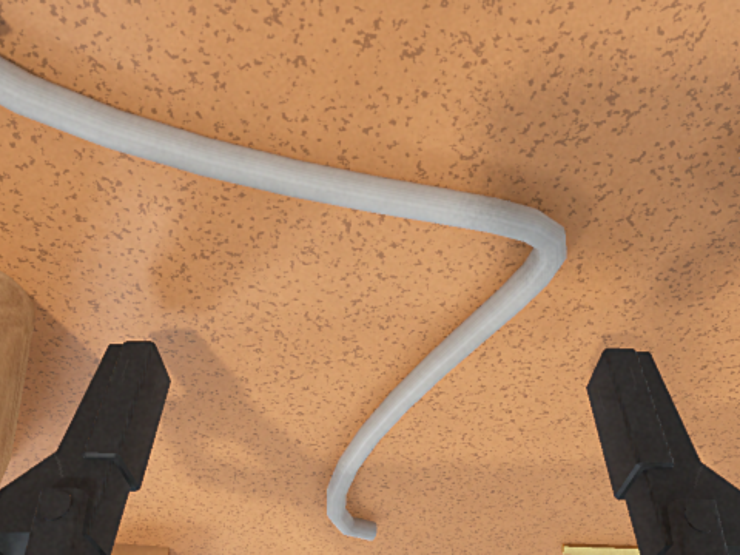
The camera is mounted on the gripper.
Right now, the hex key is 15 cm from the gripper tips.
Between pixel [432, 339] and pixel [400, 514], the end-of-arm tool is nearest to pixel [432, 339].
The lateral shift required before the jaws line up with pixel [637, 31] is 4 cm to the right.
